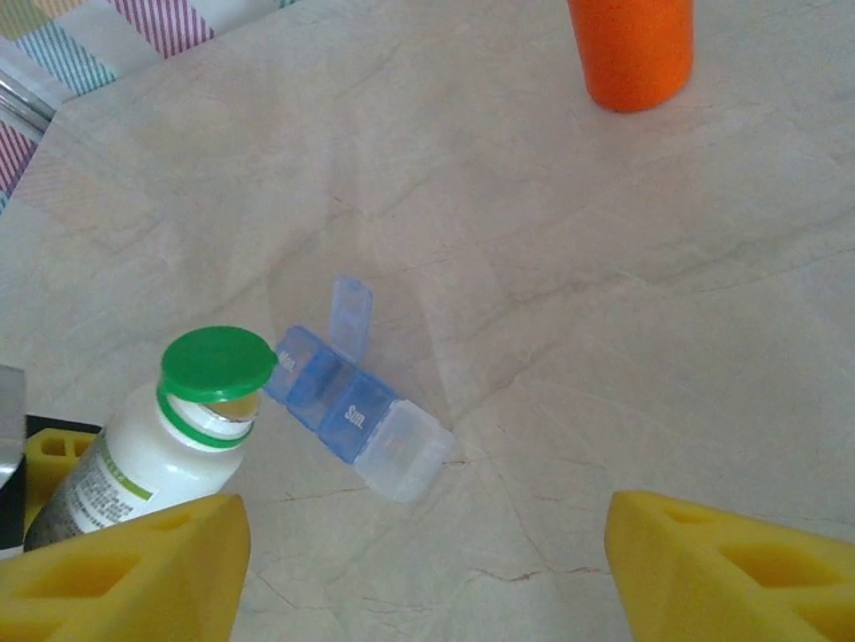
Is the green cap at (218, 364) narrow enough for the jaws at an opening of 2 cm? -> no
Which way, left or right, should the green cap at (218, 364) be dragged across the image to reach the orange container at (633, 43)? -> right
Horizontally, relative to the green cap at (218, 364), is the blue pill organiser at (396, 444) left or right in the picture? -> right
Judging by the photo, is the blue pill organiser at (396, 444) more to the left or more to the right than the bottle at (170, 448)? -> right
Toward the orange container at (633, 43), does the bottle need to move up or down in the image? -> up
